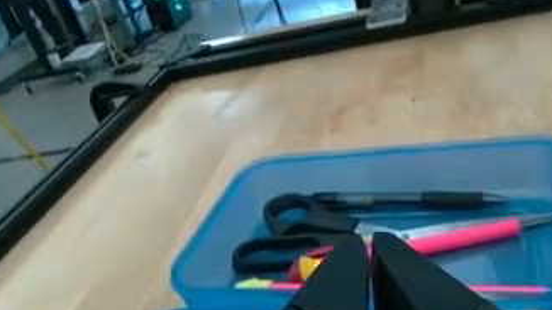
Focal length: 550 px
What's the camera depth reading for the spot at pixel (469, 131)? (in cm) Number only.
43.3
how far between the spot at pixel (129, 219) and the pink pen near (459, 236)
(in cm) Number only.
27.8
How far does the pink pen near (459, 236) lie from the point of view of this shot? (in cm) Number only.
30.7
Nearer to camera: the spot at pixel (182, 290), or the spot at pixel (129, 219)?
spot at pixel (182, 290)
